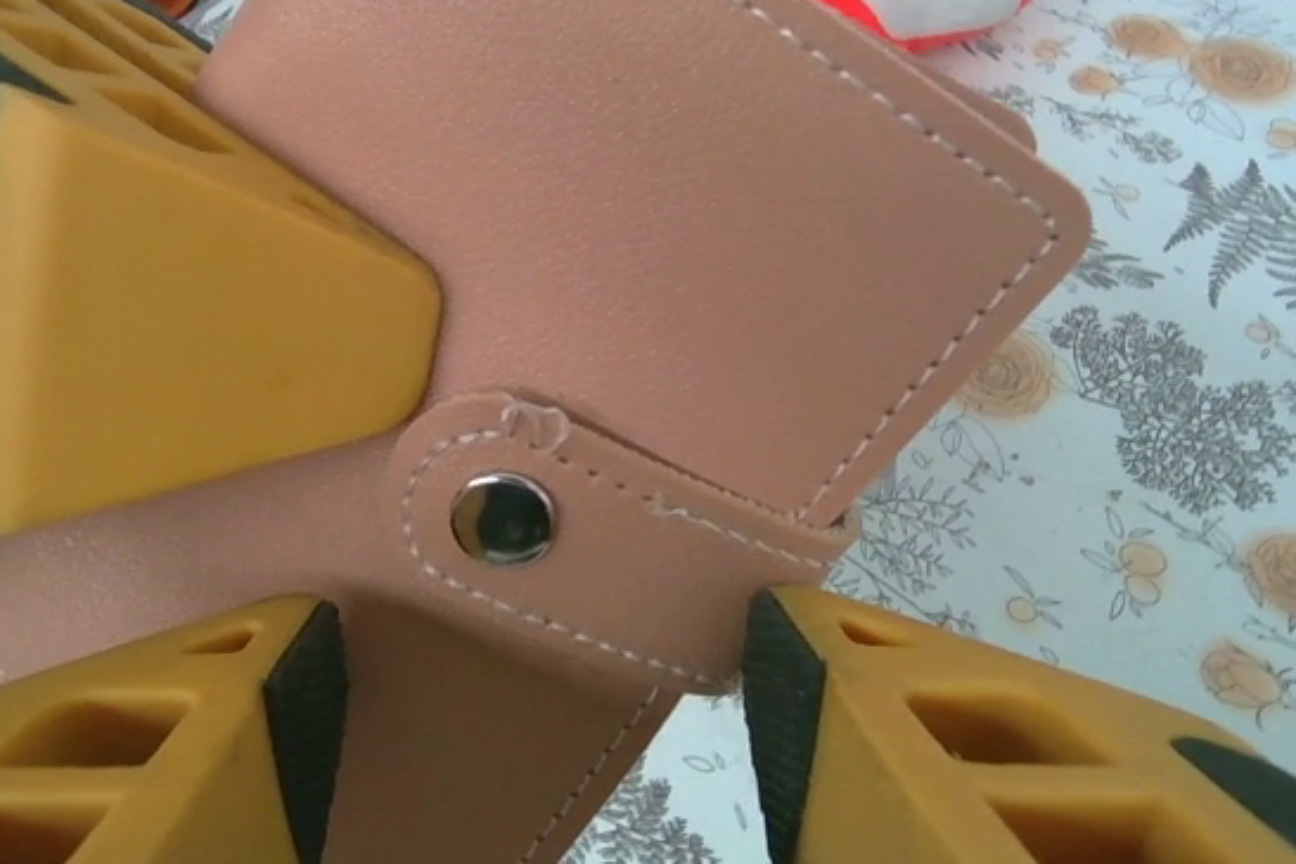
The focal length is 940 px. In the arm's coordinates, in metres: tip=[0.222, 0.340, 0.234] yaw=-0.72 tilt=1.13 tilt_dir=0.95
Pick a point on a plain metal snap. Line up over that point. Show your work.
Plain metal snap: at (503, 512)
Going straight down, the gripper lands at: (546, 638)
Error right in the picture ≈ -0.001 m
Error up in the picture ≈ 0.006 m
Picture right, in the arm's axes = (cos(yaw), sin(yaw)) = (cos(-0.72), sin(-0.72)) = (0.752, -0.659)
Picture up, in the arm's axes = (-sin(yaw), cos(yaw)) = (0.659, 0.752)
Move = error right · picture right + error up · picture up = -0.001 · (0.752, -0.659) + 0.006 · (0.659, 0.752) = (0.003, 0.005) m
New position = tip + move = (0.222, 0.340) + (0.003, 0.005) = (0.225, 0.345) m
Distance to move = √(0.003² + 0.005²) = 0.006 m
Lined up before moving (within 0.02 m)? 0.006 < 0.02, so yes
